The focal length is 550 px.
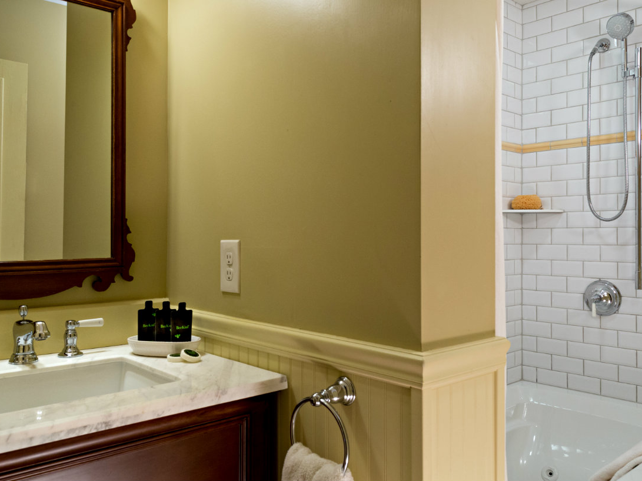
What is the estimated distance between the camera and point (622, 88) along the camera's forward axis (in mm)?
2542

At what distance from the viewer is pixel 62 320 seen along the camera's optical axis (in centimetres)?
151

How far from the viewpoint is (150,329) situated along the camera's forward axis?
1.50 m

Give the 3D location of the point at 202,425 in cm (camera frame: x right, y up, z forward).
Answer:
(-25, -39, 117)

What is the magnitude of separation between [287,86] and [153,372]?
2.50 feet

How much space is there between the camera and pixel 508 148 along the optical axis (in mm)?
2840

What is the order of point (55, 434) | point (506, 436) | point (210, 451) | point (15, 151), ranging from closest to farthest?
point (55, 434) → point (210, 451) → point (15, 151) → point (506, 436)

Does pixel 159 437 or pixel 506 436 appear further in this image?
pixel 506 436

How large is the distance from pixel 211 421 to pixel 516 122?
2346 mm

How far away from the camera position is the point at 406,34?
1.02m

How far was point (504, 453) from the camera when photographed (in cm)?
119

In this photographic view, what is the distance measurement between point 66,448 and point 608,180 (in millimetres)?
2503

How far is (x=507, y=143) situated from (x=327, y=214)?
1954mm

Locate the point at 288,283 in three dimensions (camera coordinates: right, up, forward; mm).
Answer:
(-75, -99, 1279)

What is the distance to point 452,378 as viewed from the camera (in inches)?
41.3

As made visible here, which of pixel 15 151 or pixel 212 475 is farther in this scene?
pixel 15 151

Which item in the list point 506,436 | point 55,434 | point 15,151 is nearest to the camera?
point 55,434

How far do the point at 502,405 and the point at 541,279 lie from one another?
5.97ft

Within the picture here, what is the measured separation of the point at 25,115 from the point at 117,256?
452 millimetres

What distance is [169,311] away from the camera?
150cm

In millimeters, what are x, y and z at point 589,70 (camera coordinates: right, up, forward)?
(1249, 790, 2570)

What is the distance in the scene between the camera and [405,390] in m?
1.02

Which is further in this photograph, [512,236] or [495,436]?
[512,236]
